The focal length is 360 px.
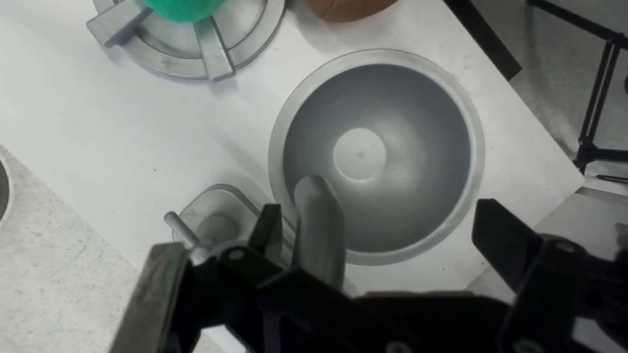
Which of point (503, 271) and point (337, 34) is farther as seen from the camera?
point (337, 34)

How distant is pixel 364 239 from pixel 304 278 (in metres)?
0.209

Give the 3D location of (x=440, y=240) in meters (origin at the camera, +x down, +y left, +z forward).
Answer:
(0.051, -0.101, 0.288)

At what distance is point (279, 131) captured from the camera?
27.4 cm

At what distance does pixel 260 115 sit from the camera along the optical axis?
0.907ft

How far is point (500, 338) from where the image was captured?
7.3 cm

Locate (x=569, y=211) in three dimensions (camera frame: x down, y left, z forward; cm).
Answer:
(2.6, -19.5, 27.6)

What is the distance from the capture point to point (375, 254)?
0.958ft

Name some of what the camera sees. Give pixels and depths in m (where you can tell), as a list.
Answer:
- tap [320, 230]
- grey sink bowl [376, 56]: 0.272 m

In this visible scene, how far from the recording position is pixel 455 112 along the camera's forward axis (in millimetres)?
280

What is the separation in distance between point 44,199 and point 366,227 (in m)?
0.764

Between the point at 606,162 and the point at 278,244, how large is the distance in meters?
0.744

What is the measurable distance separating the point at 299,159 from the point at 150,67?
13.1 centimetres

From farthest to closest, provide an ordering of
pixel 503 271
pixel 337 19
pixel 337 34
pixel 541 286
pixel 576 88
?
pixel 576 88 > pixel 337 34 > pixel 337 19 > pixel 503 271 > pixel 541 286

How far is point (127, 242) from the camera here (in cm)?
28.3

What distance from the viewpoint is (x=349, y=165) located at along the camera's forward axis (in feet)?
1.028

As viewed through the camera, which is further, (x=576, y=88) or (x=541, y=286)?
(x=576, y=88)

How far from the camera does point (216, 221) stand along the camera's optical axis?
0.848 ft
